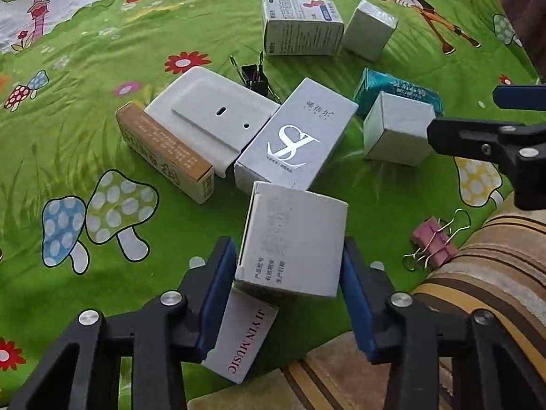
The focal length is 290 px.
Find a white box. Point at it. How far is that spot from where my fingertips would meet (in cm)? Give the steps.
Where the fingertips would meet: at (283, 243), depth ~ 13.1 cm
White box: at (293, 238), depth ~ 10.3 cm
Forward = object depth - fingertip depth = 10.3 - 13.1 = -2.8 cm
Right of the fingertips ~ 0.3 cm
Down from the fingertips ~ -0.9 cm
Total distance = sqrt(forward**2 + right**2 + down**2) = sqrt((-2.8)**2 + 0.3**2 + (-0.9)**2) = 3.0 cm
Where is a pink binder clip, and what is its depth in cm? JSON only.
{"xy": [434, 236], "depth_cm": 16.8}
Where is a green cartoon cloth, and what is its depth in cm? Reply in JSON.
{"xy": [90, 30], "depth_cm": 25.6}
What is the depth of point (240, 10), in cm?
28.7
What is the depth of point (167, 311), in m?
0.069
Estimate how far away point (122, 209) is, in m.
0.170
